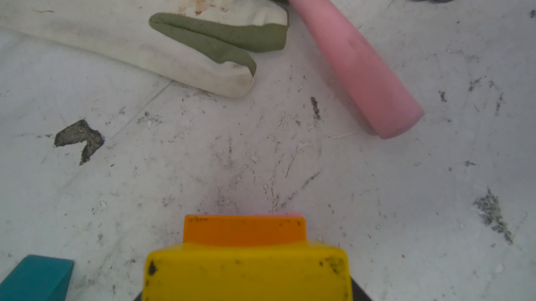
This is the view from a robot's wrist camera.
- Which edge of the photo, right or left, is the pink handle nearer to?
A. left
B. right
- B.
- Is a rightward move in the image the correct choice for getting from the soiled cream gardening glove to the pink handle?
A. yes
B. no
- A.
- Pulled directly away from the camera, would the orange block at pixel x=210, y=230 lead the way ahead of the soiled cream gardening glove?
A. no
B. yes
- A.
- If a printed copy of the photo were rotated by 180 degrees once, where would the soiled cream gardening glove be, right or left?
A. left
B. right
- B.
